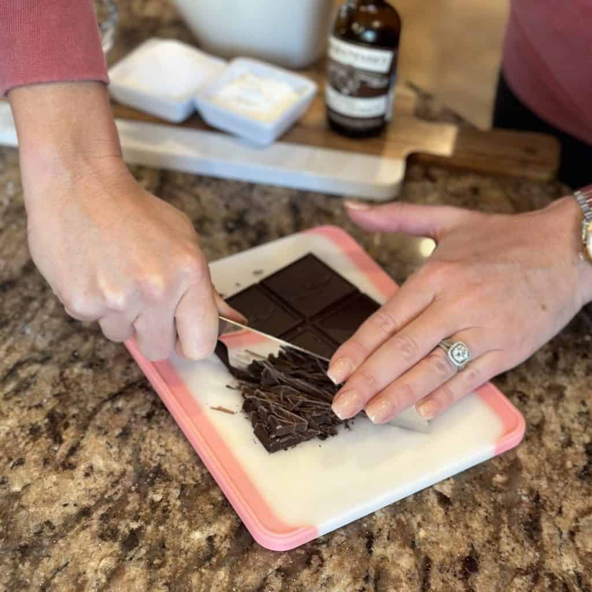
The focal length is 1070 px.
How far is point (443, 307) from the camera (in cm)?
65.1
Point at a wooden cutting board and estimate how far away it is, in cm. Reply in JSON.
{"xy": [414, 140], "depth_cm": 84.1}
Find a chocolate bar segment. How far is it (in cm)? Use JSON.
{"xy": [307, 285], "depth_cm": 70.4}
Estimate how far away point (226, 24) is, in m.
0.876
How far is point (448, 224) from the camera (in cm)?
71.5
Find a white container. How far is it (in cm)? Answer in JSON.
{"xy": [248, 116], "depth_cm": 80.6}
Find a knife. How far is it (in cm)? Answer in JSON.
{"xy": [271, 340], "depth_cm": 67.1}
